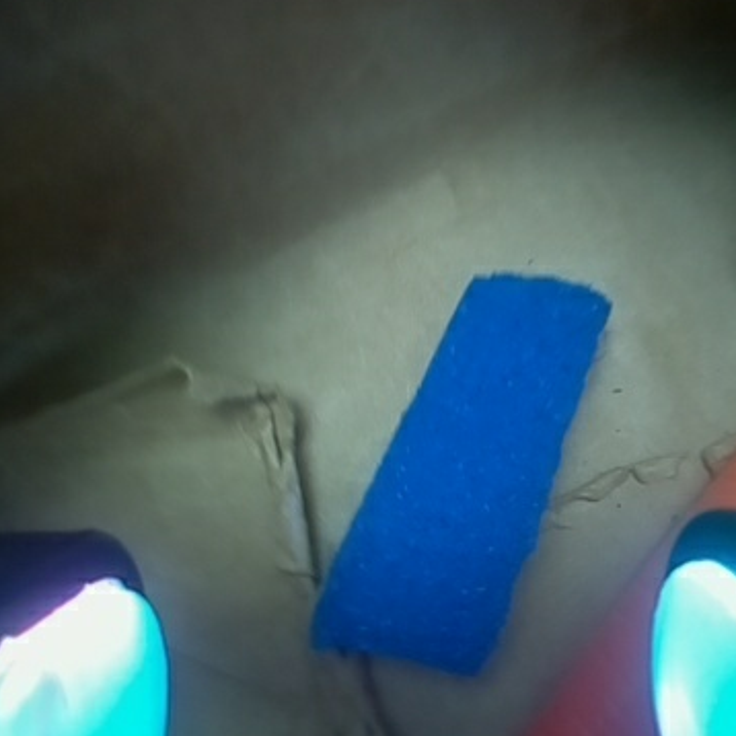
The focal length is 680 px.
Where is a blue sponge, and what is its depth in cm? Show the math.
Pixel: (436, 547)
Endpoints: (395, 656), (540, 278)
Span in pixels = √((540 − 395)² + (656 − 278)²) = 405 px
True span ≈ 6.7 cm
Depth = focal length × true span ÷ span in pixels = 680 × 6.7 ÷ 405 = 11.2 cm
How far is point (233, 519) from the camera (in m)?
0.13
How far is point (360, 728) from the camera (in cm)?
11.9
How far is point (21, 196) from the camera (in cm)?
11.5
